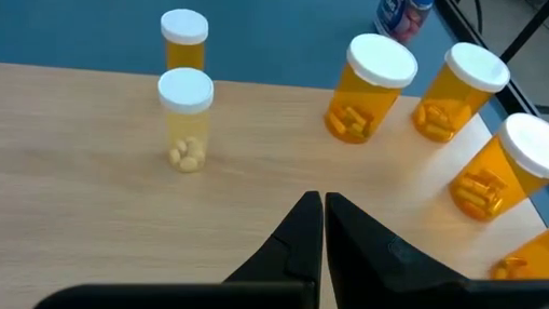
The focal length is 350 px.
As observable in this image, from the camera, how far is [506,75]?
231 millimetres

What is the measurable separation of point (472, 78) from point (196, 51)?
0.179 m

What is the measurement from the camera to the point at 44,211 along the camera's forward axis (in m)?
0.188

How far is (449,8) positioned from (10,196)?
1.847ft

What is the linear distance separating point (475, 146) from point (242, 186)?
0.654 feet

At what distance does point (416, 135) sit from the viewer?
274mm

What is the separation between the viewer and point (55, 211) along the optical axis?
189mm

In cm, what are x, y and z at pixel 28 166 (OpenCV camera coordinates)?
(-13.6, 0.7, 20.2)

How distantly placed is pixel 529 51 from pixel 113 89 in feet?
10.039

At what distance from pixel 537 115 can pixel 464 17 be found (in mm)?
196

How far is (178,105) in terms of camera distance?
0.550 ft

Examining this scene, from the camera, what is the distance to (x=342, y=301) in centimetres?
8.6

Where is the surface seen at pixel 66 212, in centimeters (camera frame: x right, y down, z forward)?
(-10.9, 3.0, 19.0)

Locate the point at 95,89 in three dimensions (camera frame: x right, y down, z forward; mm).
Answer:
(-121, -44, 244)

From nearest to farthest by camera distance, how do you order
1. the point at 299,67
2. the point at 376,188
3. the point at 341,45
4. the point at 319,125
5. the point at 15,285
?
the point at 15,285 < the point at 376,188 < the point at 319,125 < the point at 299,67 < the point at 341,45

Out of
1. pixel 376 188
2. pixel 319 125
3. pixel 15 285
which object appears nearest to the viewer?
pixel 15 285

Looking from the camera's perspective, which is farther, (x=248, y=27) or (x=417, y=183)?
(x=248, y=27)

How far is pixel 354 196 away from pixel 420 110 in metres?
0.103

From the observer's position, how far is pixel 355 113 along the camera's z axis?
0.237 metres

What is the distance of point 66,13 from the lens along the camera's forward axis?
0.353m

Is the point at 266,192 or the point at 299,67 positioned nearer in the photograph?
the point at 266,192

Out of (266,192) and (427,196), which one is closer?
(266,192)

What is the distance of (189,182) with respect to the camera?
0.214m
